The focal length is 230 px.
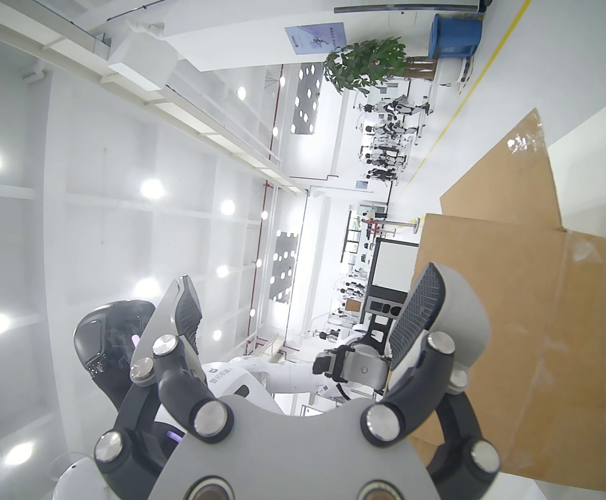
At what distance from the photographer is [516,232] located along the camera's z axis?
0.802 feet

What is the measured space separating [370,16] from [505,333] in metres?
3.711

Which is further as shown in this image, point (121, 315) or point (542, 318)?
point (121, 315)

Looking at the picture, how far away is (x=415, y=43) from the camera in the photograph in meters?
2.665

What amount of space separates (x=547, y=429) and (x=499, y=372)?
5.9 centimetres

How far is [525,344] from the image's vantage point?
0.221 metres

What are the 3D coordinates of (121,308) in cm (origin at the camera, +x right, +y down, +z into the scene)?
(-44.3, 13.0, 57.6)

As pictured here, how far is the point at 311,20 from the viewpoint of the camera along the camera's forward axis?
8.819ft

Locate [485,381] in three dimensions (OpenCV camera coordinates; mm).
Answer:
(204, 135, 245)

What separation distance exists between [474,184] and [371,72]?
3.385m

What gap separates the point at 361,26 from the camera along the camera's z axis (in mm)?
2613

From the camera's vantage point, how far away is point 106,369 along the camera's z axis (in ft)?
1.699

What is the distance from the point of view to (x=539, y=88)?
52.07 inches

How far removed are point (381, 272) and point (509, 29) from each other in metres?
2.609

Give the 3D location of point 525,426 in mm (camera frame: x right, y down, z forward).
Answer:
(215, 159, 203)

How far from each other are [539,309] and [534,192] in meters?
0.117

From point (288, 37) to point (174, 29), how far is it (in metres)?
1.862

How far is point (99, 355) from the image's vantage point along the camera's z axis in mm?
520

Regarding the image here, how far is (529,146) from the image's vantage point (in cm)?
21.9

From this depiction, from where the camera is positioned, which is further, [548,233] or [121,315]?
[121,315]
